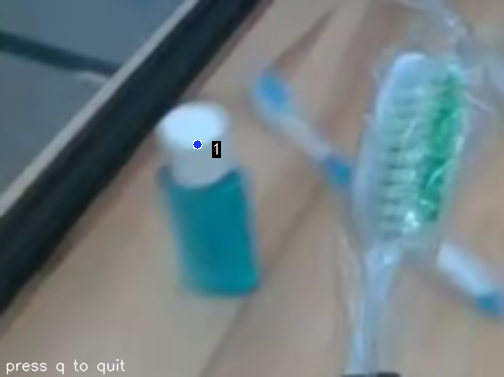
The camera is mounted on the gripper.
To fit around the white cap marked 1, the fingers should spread 2.2 cm.
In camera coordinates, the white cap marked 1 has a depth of 23.5 cm.
